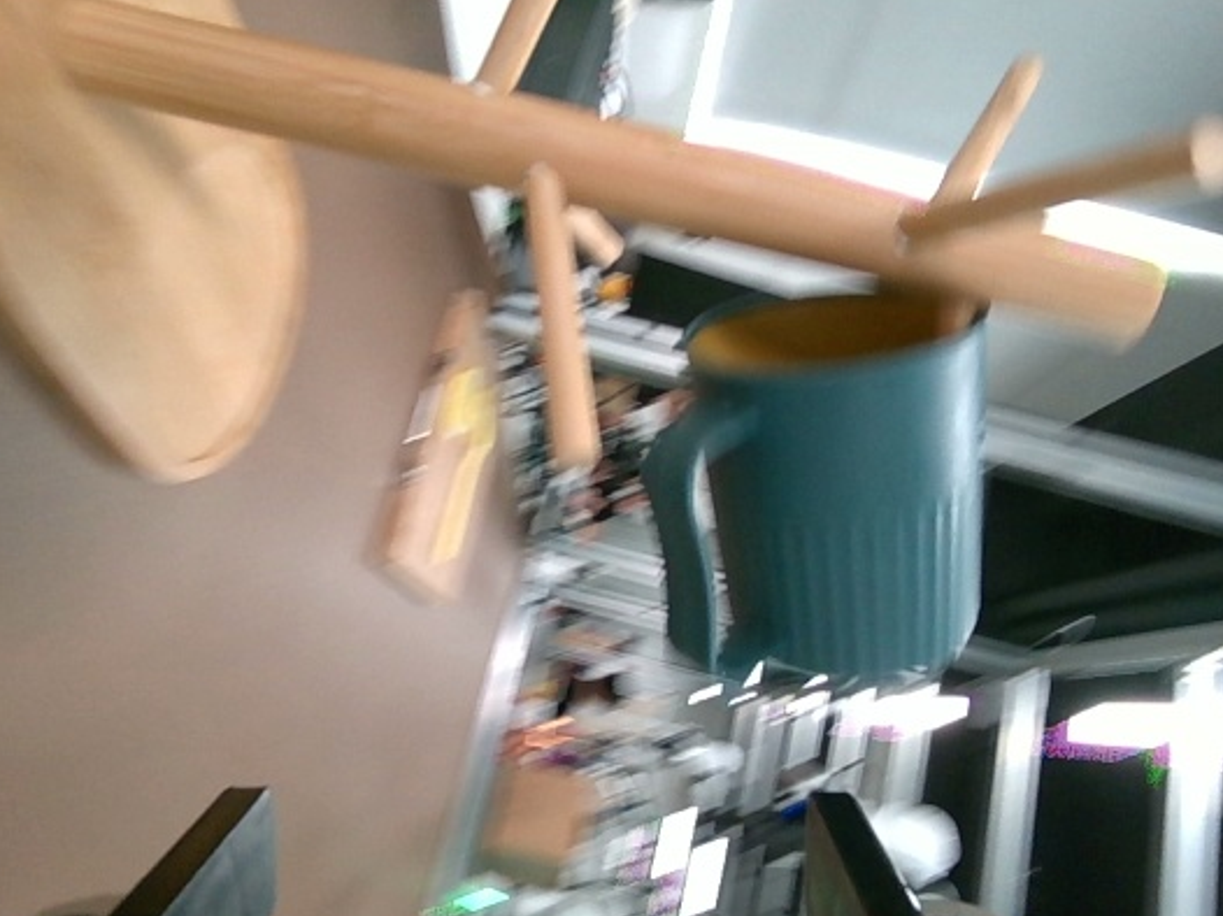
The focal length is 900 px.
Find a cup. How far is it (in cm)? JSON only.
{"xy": [849, 491], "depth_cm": 21.3}
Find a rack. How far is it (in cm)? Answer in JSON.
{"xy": [105, 203], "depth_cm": 25.6}
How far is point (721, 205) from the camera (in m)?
0.22
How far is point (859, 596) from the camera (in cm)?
22.5
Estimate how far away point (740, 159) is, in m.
0.22
